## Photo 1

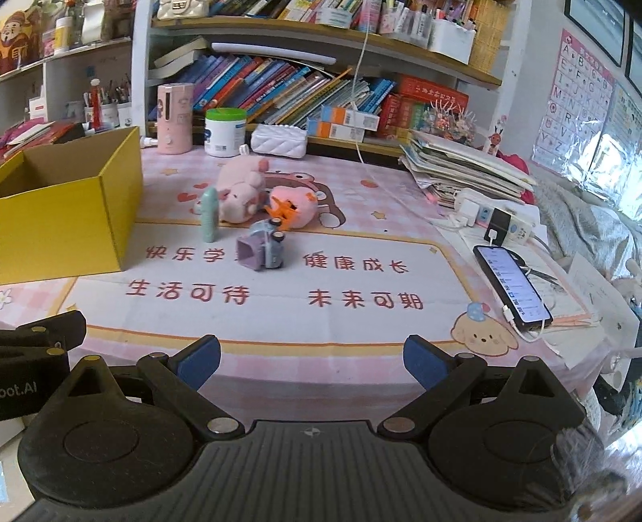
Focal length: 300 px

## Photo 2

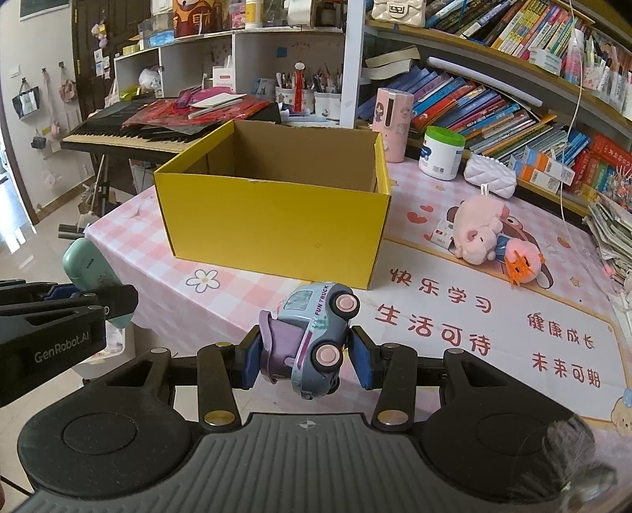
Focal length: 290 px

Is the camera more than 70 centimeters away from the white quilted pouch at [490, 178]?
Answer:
No
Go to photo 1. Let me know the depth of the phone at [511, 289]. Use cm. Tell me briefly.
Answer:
The scene depth at the phone at [511, 289] is 35.4 centimeters.
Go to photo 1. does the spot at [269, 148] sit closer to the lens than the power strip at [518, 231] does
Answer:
No
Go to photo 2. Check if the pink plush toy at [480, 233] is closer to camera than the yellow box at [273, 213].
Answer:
No
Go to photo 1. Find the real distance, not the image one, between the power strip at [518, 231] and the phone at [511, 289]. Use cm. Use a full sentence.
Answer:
The actual distance between the power strip at [518, 231] and the phone at [511, 289] is close to 20.6 centimeters.
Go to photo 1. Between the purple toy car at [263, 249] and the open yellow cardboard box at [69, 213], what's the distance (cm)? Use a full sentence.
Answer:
The distance of the purple toy car at [263, 249] from the open yellow cardboard box at [69, 213] is about 22.3 centimeters.
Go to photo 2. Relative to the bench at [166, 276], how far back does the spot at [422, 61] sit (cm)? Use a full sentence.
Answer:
Along the optical axis, the spot at [422, 61] is offset behind the bench at [166, 276] by 27.1 centimeters.
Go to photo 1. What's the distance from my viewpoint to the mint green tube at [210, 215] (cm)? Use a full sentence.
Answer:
Measured from the camera, the mint green tube at [210, 215] is 34.7 centimeters away.
